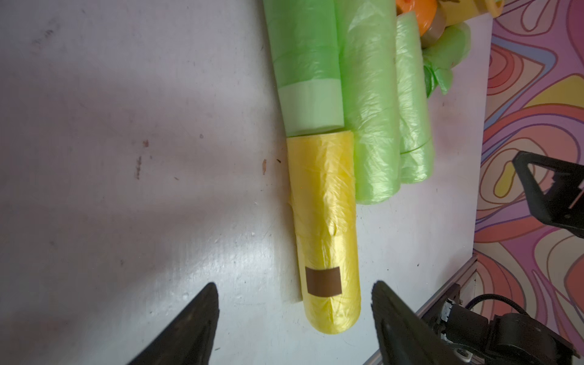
Q: How does the arm need to move the fingertips, in the gripper frame, to reach the boxed green roll at (301, 20)? Use inches.
A: 0 in right; 4 in up; 3 in forward.
